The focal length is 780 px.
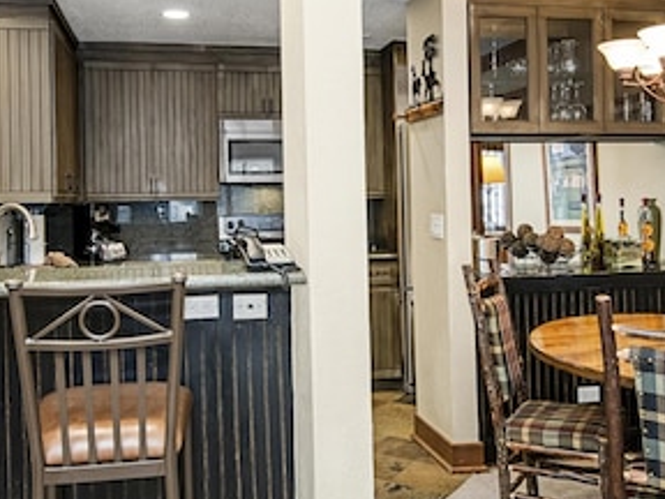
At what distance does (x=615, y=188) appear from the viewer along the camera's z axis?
4731mm

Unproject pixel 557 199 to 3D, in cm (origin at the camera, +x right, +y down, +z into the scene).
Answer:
(133, -29, 472)

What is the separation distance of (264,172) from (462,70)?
1.97m

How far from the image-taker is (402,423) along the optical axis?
4677 millimetres

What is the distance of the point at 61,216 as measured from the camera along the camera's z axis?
5.04 metres

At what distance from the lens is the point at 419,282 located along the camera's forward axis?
14.1 feet

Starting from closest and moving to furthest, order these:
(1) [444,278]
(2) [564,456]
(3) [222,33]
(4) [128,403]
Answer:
(4) [128,403] → (2) [564,456] → (1) [444,278] → (3) [222,33]

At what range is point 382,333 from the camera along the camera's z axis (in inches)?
215

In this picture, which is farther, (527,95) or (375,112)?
(375,112)

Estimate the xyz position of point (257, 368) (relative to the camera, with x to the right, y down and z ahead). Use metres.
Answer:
(-0.24, 0.38, 2.44)

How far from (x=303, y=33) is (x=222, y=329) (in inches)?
36.0

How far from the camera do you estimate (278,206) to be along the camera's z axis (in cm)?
574

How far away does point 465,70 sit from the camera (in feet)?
12.8

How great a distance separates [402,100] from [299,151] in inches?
120

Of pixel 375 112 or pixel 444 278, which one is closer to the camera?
pixel 444 278

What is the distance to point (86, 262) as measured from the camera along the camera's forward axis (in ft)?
17.8

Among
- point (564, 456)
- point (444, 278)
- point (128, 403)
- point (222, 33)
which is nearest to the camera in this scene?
point (128, 403)

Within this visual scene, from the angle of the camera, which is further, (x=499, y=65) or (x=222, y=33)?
(x=222, y=33)

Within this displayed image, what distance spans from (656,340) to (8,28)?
3398 mm

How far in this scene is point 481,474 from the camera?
377 cm

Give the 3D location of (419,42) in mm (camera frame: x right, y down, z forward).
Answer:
(462, -1110, 4285)

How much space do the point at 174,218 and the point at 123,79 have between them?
1.04 m

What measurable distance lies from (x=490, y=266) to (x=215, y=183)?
222 centimetres
